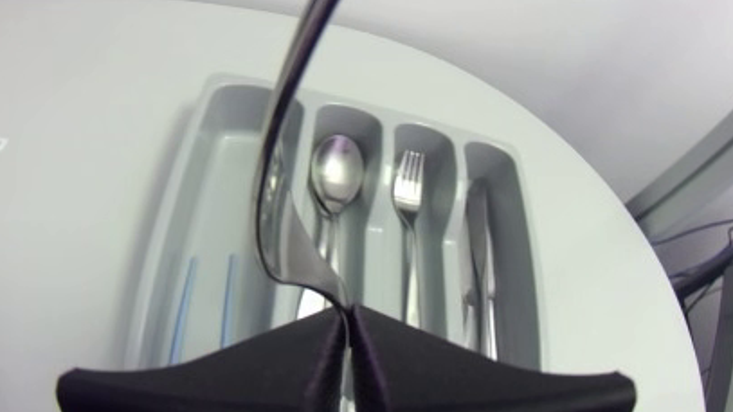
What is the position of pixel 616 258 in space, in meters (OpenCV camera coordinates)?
(0.304, 0.063, 0.428)

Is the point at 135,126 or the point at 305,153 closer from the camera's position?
the point at 305,153

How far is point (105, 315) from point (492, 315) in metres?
0.301

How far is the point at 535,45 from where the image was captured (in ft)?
1.740

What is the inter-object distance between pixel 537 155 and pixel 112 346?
48.3 cm

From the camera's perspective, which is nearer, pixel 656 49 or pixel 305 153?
pixel 305 153

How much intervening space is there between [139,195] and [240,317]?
130mm

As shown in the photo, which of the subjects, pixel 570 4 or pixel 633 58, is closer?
pixel 570 4

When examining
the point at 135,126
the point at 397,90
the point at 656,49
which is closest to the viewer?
the point at 135,126

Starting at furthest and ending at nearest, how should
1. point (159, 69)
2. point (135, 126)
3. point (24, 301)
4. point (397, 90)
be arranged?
point (397, 90) > point (159, 69) > point (135, 126) > point (24, 301)

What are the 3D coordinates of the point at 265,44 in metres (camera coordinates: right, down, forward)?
(-0.113, -0.184, 0.429)

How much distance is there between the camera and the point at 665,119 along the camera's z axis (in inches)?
24.98

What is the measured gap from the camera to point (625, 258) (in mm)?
435

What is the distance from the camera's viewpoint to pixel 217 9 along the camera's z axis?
44.1 centimetres

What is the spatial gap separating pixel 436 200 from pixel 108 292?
276 millimetres

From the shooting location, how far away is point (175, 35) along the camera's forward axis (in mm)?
397

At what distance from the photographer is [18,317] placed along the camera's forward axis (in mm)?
209

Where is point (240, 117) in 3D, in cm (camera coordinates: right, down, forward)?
(-10.7, -7.6, 33.3)

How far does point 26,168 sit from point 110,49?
0.554ft

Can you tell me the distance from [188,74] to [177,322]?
252 millimetres

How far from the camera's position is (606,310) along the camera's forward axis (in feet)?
1.246

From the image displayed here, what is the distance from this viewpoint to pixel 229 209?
31.0cm

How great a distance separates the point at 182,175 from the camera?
10.00 inches
